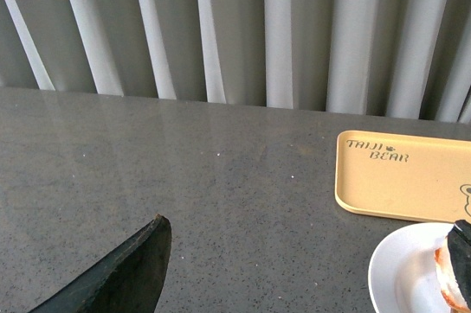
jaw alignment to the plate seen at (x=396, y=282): right 11.7 centimeters, down 22.4 centimeters
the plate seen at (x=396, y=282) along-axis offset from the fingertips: 16.7 centimeters
